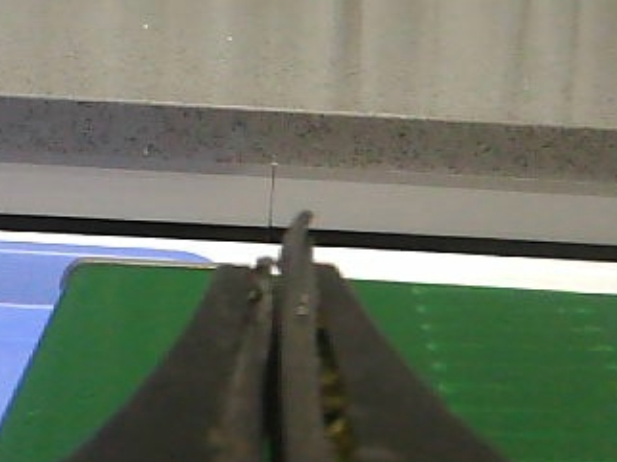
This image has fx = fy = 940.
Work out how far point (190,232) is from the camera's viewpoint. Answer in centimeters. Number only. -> 65.0
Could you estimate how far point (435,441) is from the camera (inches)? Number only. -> 3.1
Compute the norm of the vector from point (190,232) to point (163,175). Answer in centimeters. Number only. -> 4.8
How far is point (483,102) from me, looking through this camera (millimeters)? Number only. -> 640
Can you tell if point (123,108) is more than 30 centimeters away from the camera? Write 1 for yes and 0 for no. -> 1
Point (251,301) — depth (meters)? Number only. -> 0.110
